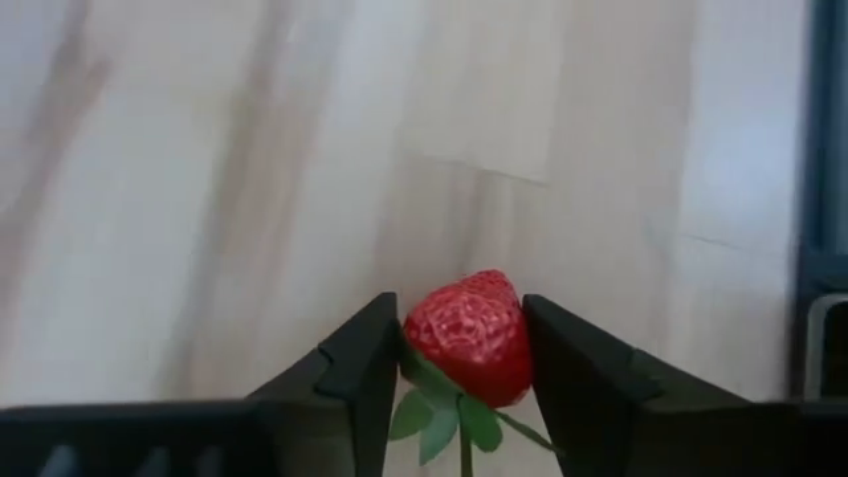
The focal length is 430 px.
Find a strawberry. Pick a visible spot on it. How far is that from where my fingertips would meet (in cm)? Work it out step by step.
Where the fingertips would meet: pixel (467, 317), depth ≈ 11.0 cm
Strawberry: pixel (464, 326), depth ≈ 8.9 cm
Ahead = object depth - fingertip depth = 8.9 - 11.0 = -2.1 cm
Right of the fingertips ≈ -0.2 cm
Down from the fingertips ≈ -0.2 cm
Distance = sqrt(ahead^2 + right^2 + down^2) = sqrt((-2.1)^2 + (-0.2)^2 + (-0.2)^2) = 2.1 cm
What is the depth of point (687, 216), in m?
0.141
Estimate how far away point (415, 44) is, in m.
0.133
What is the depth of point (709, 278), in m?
0.140
